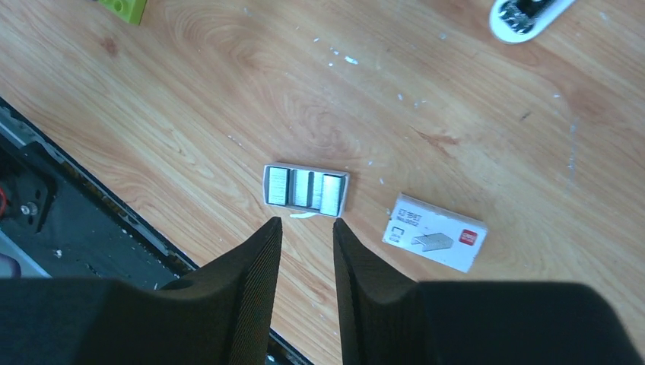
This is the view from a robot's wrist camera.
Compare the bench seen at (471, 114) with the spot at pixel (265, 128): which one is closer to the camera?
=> The bench seen at (471, 114).
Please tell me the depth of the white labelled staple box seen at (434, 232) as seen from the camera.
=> Approximately 7.7 inches.
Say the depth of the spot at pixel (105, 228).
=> Approximately 12.2 inches.
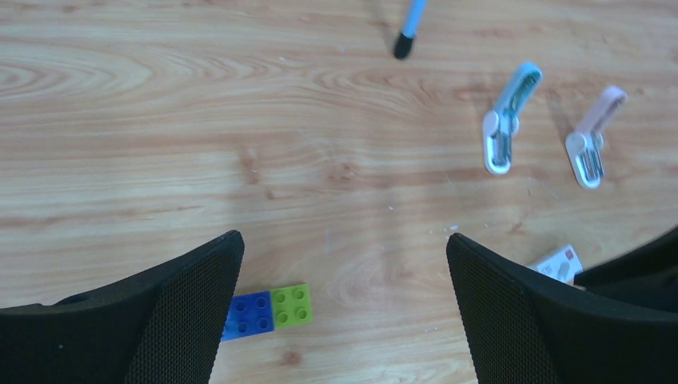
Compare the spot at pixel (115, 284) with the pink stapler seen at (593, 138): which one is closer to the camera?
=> The spot at pixel (115, 284).
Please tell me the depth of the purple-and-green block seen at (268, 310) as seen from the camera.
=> Approximately 10.9 inches.
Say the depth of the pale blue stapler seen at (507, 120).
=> Approximately 14.5 inches.
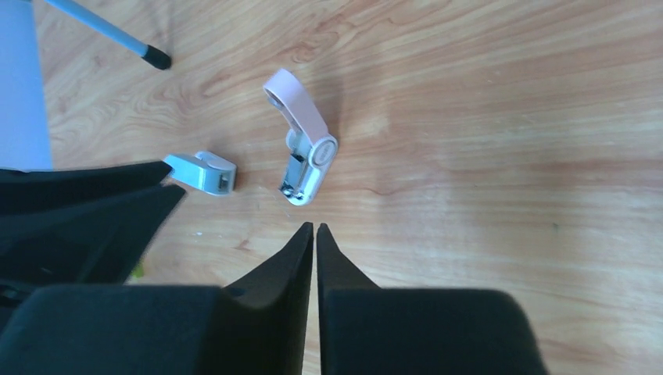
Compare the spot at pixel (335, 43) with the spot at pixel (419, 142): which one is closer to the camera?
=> The spot at pixel (419, 142).
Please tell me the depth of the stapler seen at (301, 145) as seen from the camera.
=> Approximately 9.5 inches.
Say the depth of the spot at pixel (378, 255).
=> Approximately 9.2 inches.
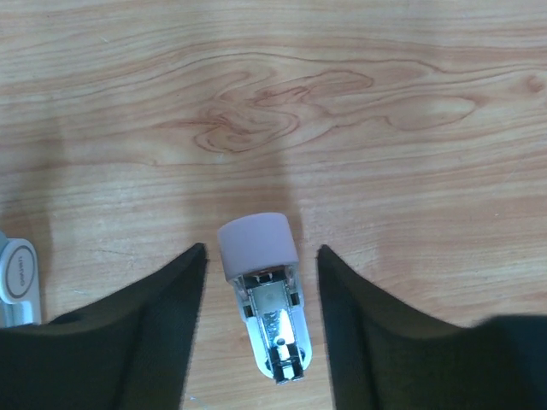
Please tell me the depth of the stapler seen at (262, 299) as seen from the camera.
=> Approximately 6.2 inches.
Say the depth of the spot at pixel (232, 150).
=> Approximately 6.4 inches.
